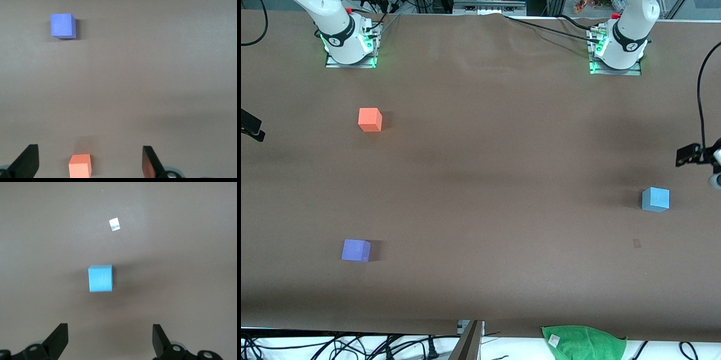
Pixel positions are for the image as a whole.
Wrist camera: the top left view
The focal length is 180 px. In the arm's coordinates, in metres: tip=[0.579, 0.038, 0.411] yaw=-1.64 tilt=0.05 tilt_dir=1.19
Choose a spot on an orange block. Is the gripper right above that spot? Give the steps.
Orange block: pixel (81, 168)
Spot straight below the gripper: (105, 90)
Error right in the picture ≈ -0.081 m
Error up in the picture ≈ -0.240 m
Picture right, in the arm's axes = (cos(yaw), sin(yaw)) = (cos(-1.64), sin(-1.64)) = (-0.069, -0.998)
Picture up, in the arm's axes = (-sin(yaw), cos(yaw)) = (0.998, -0.069)
Move = error right × picture right + error up × picture up = -0.081 × (-0.069, -0.998) + (-0.240) × (0.998, -0.069) = (-0.234, 0.097) m
Target = tip + move = (0.579, 0.038) + (-0.234, 0.097) = (0.345, 0.135) m
Length of the move = √((-0.234)² + 0.097²) = 0.253 m
Lined up (within 0.02 m)? 0.253 ≥ 0.02, so no
